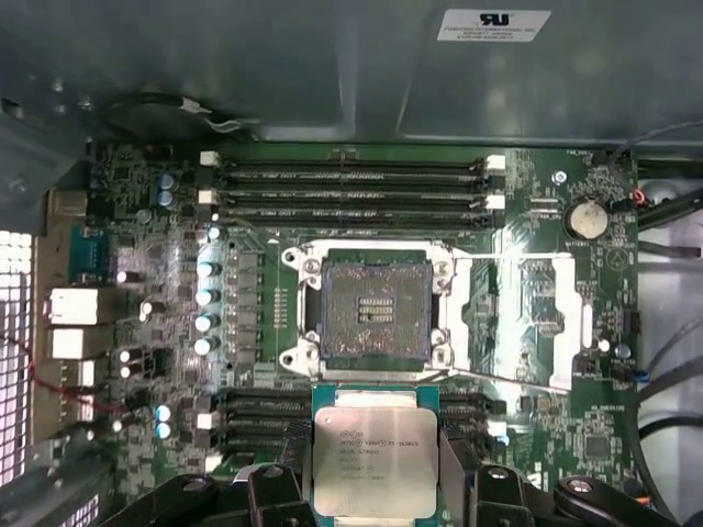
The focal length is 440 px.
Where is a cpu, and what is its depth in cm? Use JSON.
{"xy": [374, 445], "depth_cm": 15.0}
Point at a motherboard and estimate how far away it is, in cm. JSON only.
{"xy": [527, 298], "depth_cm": 23.7}
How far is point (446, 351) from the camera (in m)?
0.23
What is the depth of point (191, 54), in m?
0.15
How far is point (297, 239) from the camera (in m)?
0.24
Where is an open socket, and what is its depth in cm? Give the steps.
Location: (374, 313)
Edge pixels: (298, 308), (461, 312)
Apparent size = √((461 − 298)² + (312 − 308)²) = 163 px
Actual size ≈ 8.6 cm
Depth = focal length × actual size ÷ apparent size = 440 × 8.6 ÷ 163 = 23.2 cm
